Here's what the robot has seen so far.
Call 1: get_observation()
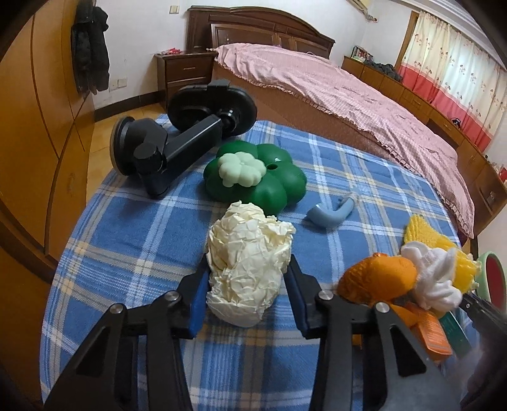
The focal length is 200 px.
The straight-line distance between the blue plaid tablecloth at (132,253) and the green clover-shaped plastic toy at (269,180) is 125 mm.
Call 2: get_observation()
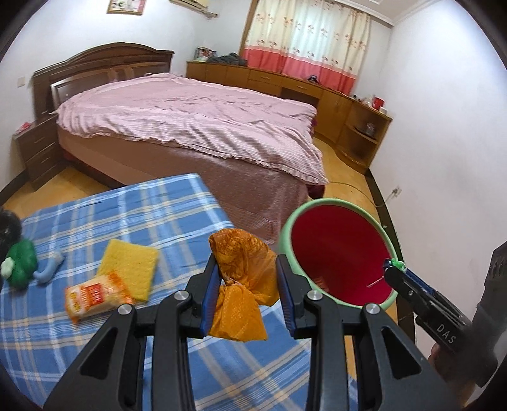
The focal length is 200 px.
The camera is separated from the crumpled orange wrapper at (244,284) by 105 mm.
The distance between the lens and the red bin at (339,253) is 430 mm.
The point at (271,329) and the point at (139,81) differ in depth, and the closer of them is the point at (271,329).
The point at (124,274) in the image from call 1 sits 115 mm from the camera.
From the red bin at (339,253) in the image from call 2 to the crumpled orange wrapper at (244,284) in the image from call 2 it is 397 mm.
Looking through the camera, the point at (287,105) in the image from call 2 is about 1532 mm away.
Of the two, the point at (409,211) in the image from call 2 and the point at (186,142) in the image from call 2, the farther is the point at (409,211) in the image from call 2.
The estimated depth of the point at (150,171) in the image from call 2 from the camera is 814 mm.
